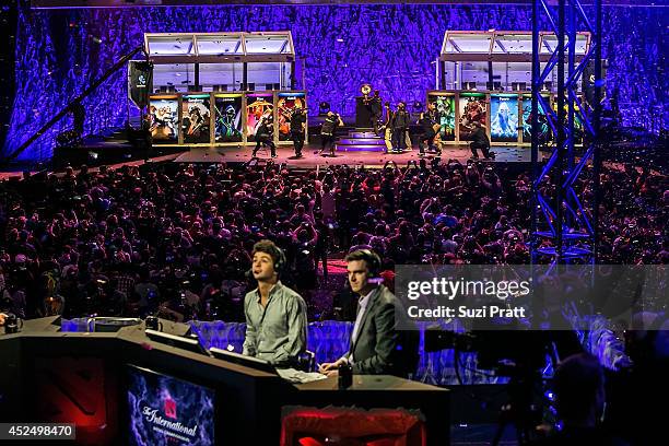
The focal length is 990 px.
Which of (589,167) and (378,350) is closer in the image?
(378,350)

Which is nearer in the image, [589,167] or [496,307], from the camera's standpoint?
[496,307]

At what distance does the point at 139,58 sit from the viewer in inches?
1142

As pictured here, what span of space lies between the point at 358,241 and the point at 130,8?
1996 centimetres

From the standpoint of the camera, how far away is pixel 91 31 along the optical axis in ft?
98.1

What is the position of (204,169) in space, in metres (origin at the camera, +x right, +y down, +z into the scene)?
(-2.67, -1.09, 20.30)

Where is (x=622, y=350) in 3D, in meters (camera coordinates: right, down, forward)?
(2.11, 0.93, 7.23)

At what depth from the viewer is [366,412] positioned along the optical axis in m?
5.58

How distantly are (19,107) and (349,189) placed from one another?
617 inches

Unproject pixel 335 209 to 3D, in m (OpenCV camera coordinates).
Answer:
(0.01, -0.24, 17.38)

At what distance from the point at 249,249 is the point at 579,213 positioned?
412 centimetres

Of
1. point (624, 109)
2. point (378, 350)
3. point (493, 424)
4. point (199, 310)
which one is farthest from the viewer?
point (624, 109)

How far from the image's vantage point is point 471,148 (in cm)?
2248

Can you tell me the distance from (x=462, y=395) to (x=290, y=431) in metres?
3.62

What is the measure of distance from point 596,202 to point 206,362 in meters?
5.12

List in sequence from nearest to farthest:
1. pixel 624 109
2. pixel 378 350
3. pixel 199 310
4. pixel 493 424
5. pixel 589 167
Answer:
pixel 378 350
pixel 493 424
pixel 199 310
pixel 589 167
pixel 624 109

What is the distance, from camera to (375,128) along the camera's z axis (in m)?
25.9

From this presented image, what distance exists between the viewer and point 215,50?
91.5 feet

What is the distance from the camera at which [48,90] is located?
96.9 feet

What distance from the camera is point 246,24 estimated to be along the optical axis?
30.7 m

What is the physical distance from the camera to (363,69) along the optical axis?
30.6m

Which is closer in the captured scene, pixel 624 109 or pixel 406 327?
pixel 406 327

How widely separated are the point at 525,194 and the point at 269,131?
30.5ft
